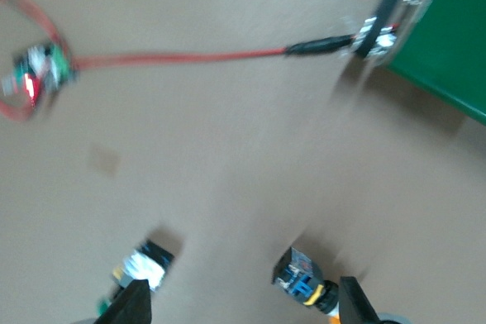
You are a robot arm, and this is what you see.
### How far would my fingertips travel in a straight line to get to the yellow-capped button seen at (304,278) in centimetres?
13.6

### Work out how much the end effector should move sideways and vertically to point at the small circuit board seen at (37,74). I need it in centimetres. Use signs: + is right and down.
(-19.6, -13.1)

### Moving forward 21 cm along where it's aimed, does the hand stay short of the green-capped button seen at (138,266)? (Y/N)
N

### Please report the left/right offset of the green-capped button seen at (138,266) from the gripper. I need it in centimetres. Use signs: + is right.
-10.8

### How far ahead, along the approach direction, is the small circuit board seen at (37,74) from the gripper fingers in centimetres?
13.2

